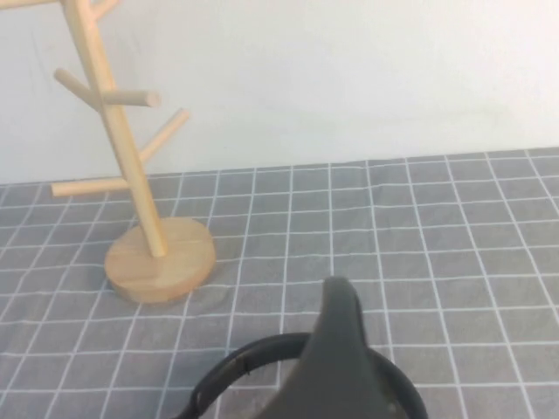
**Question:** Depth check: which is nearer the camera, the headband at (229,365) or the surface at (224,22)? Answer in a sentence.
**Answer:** Weighing the headband at (229,365) against the surface at (224,22) for camera distance, the nearer is the headband at (229,365).

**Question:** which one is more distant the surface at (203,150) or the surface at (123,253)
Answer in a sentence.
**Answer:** Given the surface at (203,150) and the surface at (123,253), the farther one from the lens is the surface at (203,150).

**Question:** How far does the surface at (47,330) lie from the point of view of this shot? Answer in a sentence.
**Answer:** Along the camera's viewing axis, the surface at (47,330) is 51.6 cm out.

